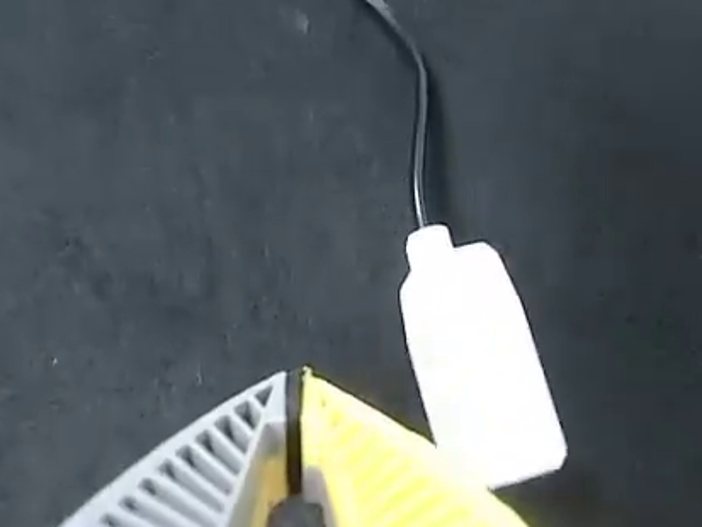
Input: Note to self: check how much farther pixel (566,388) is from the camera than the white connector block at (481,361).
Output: 2.5 centimetres
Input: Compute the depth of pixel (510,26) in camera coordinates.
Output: 21.3 centimetres
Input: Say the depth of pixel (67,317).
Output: 18.7 centimetres
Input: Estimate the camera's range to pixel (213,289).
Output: 19.0 centimetres
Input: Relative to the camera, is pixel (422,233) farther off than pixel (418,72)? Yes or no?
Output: no
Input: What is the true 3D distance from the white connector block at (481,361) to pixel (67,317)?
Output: 10.0 centimetres
